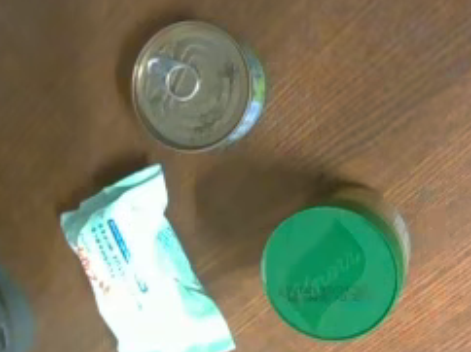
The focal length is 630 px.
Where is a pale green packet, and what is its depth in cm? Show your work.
Position in the image: (154, 306)
Endpoints: (95, 298), (187, 259)
Size in pixels = sqrt((187 - 95)**2 + (298 - 259)**2) = 100 px
Physical size ~ 6.2 cm
Distance from the camera = focal length * physical size / size in pixels = 630 * 6.2 / 100 = 39.1 cm
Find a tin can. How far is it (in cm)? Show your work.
Position in the image: (199, 74)
Endpoints: (133, 86), (265, 86)
Size in pixels = 265 - 133 = 132 px
Physical size ~ 7.9 cm
Distance from the camera = focal length * physical size / size in pixels = 630 * 7.9 / 132 = 37.7 cm
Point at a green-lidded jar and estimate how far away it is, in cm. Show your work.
Position in the image: (337, 247)
Endpoints: (309, 208), (372, 329)
Size in pixels = sqrt((372 - 309)**2 + (329 - 208)**2) = 136 px
Physical size ~ 6.3 cm
Distance from the camera = focal length * physical size / size in pixels = 630 * 6.3 / 136 = 29.2 cm
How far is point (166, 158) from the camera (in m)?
0.414
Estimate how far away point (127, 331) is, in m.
0.392
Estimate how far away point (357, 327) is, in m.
0.296
